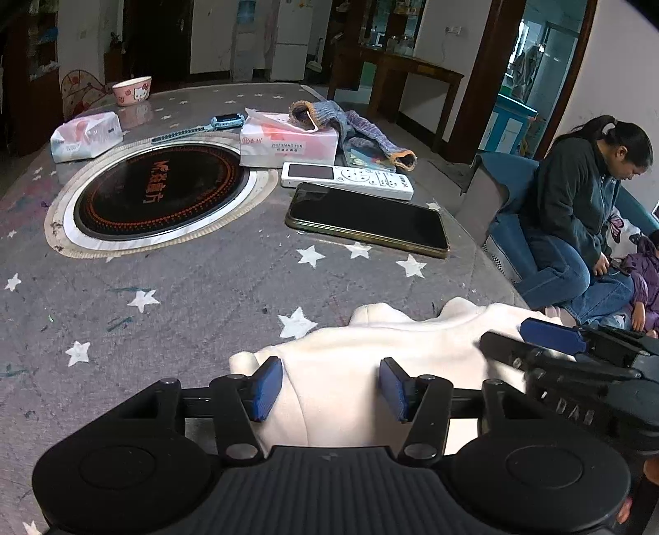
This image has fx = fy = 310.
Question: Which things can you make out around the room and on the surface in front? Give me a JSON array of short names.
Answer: ["tissue packages", "small cup or bowl", "smartphone", "white remote", "knitted fabric", "cream cloth", "round black panel", "star-patterned cover", "wooden table", "woman in dark jacket", "child in purple", "blue seat", "black gripper"]

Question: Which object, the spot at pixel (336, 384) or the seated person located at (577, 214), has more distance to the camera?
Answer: The seated person located at (577, 214).

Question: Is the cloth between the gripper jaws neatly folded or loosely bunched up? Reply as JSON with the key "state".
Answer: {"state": "loosely bunched up"}

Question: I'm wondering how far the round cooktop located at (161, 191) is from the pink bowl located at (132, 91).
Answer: 0.542 meters.

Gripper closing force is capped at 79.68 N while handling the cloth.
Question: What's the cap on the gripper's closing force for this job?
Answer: 79.68 N

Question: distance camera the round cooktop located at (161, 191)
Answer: 0.304 meters.

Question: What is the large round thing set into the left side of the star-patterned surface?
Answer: It is a round black glass-like panel with red markings, set in a pale ring.

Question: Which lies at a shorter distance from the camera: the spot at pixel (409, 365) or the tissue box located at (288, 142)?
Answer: The spot at pixel (409, 365).

